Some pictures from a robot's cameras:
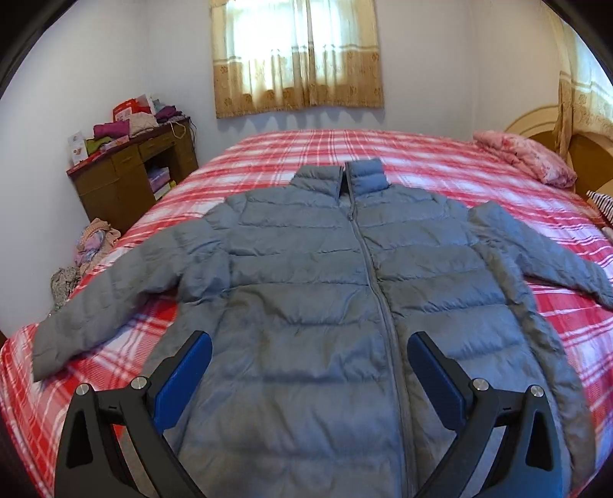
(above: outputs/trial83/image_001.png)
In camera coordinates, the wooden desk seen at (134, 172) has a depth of 1249 mm.
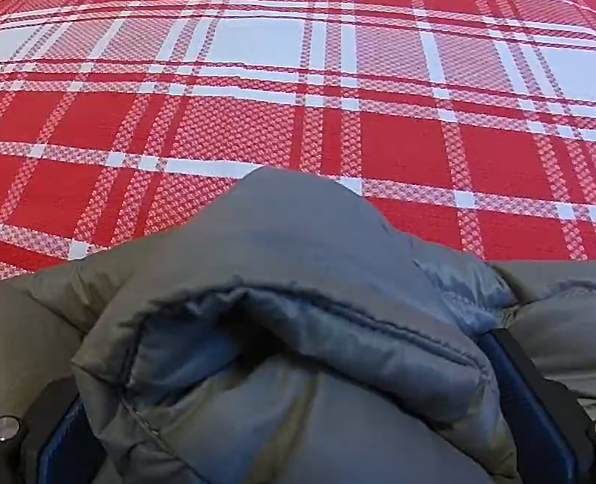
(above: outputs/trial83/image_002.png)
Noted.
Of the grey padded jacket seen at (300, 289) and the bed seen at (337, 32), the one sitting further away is the bed.
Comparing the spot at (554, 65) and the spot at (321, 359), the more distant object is the spot at (554, 65).
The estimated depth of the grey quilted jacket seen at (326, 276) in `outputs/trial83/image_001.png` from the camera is 276 mm.
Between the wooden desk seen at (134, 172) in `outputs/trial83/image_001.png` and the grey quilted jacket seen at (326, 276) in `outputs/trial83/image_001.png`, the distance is 1725 mm.
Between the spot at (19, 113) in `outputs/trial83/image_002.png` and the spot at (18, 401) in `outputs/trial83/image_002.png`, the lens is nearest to the spot at (18, 401) in `outputs/trial83/image_002.png`.
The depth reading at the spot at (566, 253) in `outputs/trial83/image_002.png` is 121 mm.
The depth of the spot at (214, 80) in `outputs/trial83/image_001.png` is 1563 mm.
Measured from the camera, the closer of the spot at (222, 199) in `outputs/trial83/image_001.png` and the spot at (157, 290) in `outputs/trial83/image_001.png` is the spot at (157, 290) in `outputs/trial83/image_001.png`.
